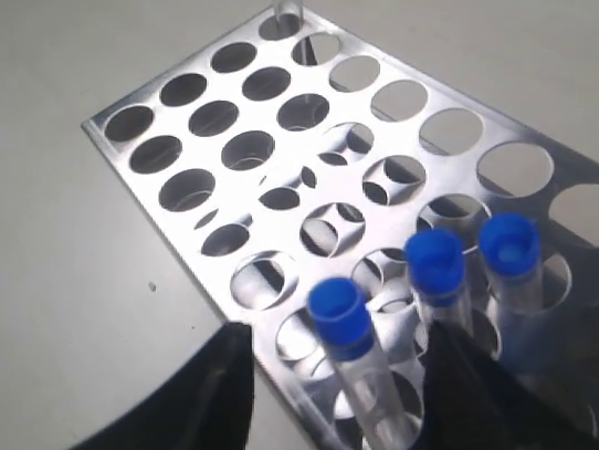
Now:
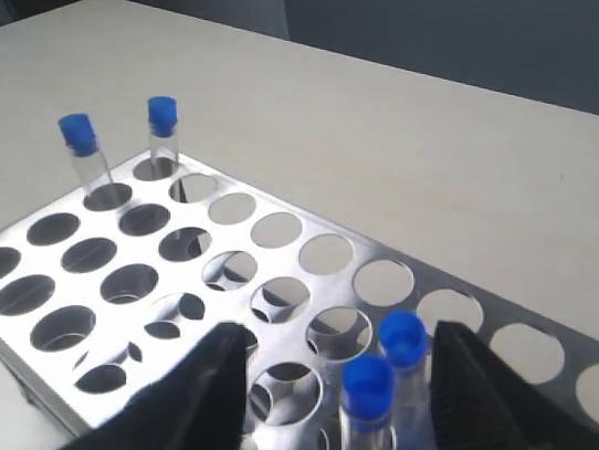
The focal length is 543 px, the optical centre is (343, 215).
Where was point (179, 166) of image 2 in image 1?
[304, 23]
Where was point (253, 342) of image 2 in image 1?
[361, 220]
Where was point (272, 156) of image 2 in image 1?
[416, 9]
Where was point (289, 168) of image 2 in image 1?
[433, 23]
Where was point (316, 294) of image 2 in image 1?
[433, 178]
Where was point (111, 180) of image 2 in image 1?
[237, 39]
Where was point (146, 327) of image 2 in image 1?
[262, 197]
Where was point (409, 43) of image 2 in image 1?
out of view
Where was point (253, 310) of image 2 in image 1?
[368, 187]
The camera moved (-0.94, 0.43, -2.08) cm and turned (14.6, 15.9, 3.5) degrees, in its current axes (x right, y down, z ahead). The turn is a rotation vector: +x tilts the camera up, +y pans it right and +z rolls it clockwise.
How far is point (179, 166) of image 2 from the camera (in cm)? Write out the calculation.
Same point in image 1: (304, 23)
Lens distortion: small
With the camera's turn undone = (304, 23) rotated by (-14.6, -15.9, -3.5) degrees = (143, 170)
Disparity in x = 143 - 179 = -36 px
Pixels from centre = 143 - 343 = -200 px
Depth = (focal length * move right - pixels from centre * move ahead) / disparity = (543 * (-0.94) - (-200) * (-2.08)) / (-36) = (-510.42 - 416) / (-36) = -926.42 / (-36) = 25.7 cm
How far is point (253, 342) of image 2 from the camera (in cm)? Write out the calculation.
Same point in image 1: (361, 220)
Lens distortion: small
With the camera's turn undone = (361, 220) rotated by (-14.6, -15.9, -3.5) degrees = (209, 369)
Disparity in x = 209 - 253 = -44 px
Pixels from centre = 209 - 343 = -134 px
Depth = (focal length * move right - pixels from centre * move ahead) / disparity = (543 * (-0.94) - (-134) * (-2.08)) / (-44) = (-510.42 - 278.72) / (-44) = -789.14 / (-44) = 17.9 cm
